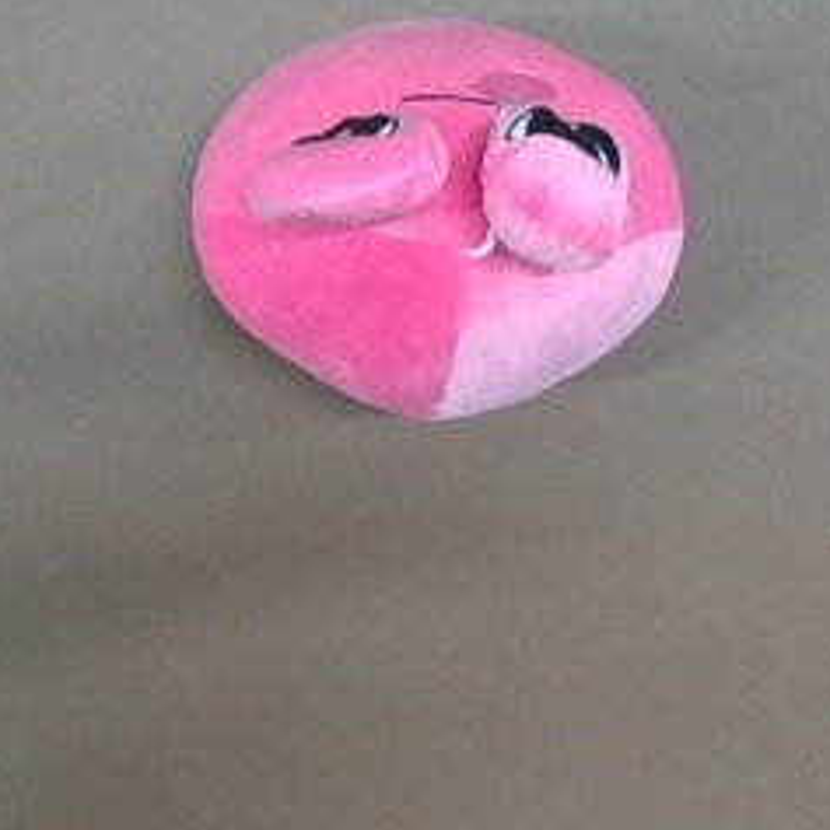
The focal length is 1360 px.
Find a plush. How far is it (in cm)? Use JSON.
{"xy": [436, 211], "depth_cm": 44.4}
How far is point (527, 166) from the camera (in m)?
0.414
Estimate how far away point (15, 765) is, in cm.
68.1
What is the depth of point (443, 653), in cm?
66.2
